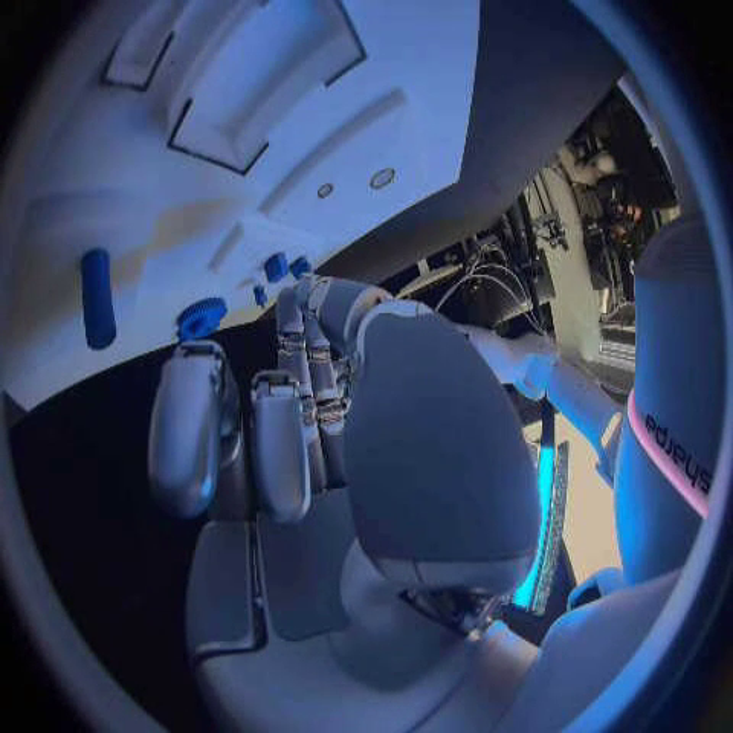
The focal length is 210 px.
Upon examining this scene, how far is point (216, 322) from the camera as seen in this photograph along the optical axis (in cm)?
21.2

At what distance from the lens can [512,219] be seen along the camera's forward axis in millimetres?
450

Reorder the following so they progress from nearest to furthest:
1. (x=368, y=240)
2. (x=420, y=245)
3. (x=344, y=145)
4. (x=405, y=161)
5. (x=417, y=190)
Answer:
1. (x=344, y=145)
2. (x=405, y=161)
3. (x=417, y=190)
4. (x=368, y=240)
5. (x=420, y=245)

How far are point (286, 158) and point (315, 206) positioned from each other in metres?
0.057

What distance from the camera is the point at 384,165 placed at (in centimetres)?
13.5

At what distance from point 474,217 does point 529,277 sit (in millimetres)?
322

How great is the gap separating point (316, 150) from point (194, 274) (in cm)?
13.1

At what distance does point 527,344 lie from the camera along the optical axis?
0.416 metres

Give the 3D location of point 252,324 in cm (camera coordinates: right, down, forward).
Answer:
(-22.9, -6.9, 39.1)

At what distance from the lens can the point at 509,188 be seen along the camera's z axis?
0.271 meters

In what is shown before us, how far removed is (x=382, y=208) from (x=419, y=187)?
46 millimetres

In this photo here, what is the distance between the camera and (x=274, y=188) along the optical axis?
0.110 m

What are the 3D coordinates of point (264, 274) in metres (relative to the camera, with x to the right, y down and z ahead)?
(-0.111, -0.084, 0.210)

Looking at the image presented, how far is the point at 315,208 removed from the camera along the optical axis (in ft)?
0.490

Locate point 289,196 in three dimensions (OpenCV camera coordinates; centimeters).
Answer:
(-5.1, -9.5, 12.1)

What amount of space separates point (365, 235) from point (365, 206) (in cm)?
8.1

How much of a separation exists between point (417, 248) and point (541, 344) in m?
0.368

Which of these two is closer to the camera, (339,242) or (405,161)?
(405,161)

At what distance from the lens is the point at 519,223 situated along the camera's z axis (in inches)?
18.12

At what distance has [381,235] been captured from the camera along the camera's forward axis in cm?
29.2

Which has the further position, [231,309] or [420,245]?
[420,245]

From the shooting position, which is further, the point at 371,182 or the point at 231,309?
the point at 231,309

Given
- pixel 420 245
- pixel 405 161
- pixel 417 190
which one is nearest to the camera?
pixel 405 161
